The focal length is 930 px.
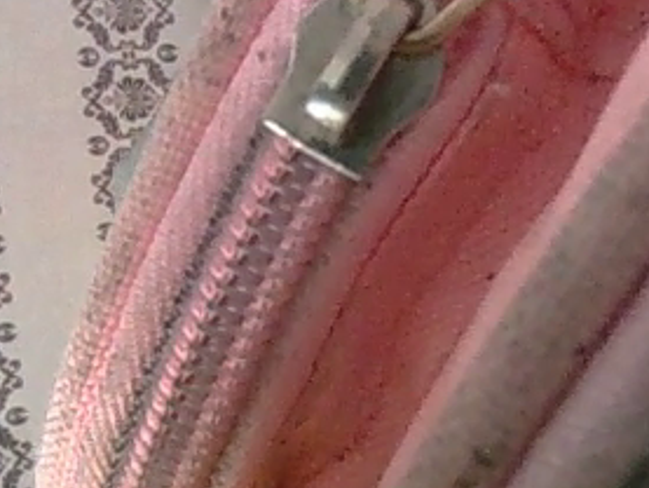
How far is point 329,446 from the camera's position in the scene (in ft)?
0.271

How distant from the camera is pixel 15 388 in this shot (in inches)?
24.30

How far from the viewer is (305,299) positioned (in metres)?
0.076

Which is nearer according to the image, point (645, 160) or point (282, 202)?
point (645, 160)

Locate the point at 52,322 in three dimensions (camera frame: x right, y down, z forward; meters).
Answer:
(-0.187, 0.054, 0.625)

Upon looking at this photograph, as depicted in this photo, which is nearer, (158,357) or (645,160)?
(645,160)

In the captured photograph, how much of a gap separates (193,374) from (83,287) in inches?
22.74

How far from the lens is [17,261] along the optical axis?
0.612 meters

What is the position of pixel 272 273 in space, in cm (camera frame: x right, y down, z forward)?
(-0.4, 0.2, 7.5)

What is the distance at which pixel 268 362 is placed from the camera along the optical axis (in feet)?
0.254

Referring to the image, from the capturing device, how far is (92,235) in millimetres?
632

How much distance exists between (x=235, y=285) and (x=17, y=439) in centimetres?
59.6

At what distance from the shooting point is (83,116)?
0.624 meters

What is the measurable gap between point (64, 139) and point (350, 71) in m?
0.579

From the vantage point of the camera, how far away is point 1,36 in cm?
59.6

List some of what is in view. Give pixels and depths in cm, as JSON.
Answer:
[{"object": "silver zip slider", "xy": [350, 87], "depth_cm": 7.1}]

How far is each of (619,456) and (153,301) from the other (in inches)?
1.56
